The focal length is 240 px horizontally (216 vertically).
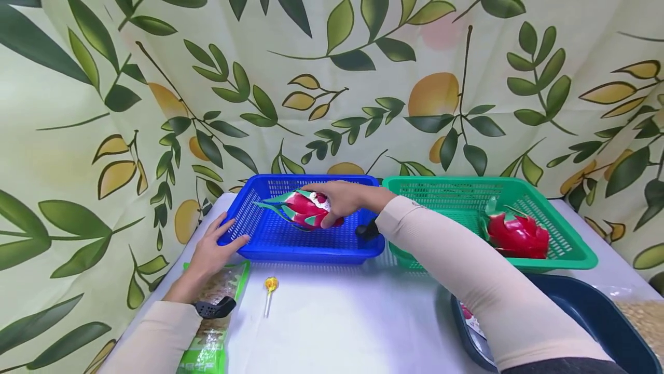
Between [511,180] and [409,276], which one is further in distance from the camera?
[511,180]

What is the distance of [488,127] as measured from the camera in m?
0.54

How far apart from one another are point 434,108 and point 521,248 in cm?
35.2

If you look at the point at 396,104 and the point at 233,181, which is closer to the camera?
the point at 396,104

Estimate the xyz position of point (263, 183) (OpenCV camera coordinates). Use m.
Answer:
(-0.187, -0.011, 0.670)

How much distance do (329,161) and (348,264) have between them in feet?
0.95

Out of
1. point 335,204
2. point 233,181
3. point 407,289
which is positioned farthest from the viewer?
point 233,181

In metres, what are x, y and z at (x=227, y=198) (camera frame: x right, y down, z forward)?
(-0.314, 0.036, 0.736)

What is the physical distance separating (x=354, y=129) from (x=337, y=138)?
0.05 meters

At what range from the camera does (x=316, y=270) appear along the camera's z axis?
0.54m

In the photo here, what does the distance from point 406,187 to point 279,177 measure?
36.3 centimetres

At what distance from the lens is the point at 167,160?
486 mm

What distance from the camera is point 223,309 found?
1.332ft

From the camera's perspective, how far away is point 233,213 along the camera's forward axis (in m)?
0.55

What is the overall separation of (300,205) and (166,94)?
1.369 feet

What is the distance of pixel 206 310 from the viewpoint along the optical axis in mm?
393

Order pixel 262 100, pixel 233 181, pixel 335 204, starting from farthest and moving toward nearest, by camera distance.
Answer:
pixel 233 181, pixel 262 100, pixel 335 204

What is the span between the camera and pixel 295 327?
439 mm

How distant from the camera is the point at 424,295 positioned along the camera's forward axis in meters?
0.48

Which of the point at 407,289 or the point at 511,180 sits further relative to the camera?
the point at 511,180

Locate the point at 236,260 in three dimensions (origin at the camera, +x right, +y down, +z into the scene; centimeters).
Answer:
(-20.8, 18.0, 53.3)

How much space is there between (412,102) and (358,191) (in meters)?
0.27

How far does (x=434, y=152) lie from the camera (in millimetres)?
585
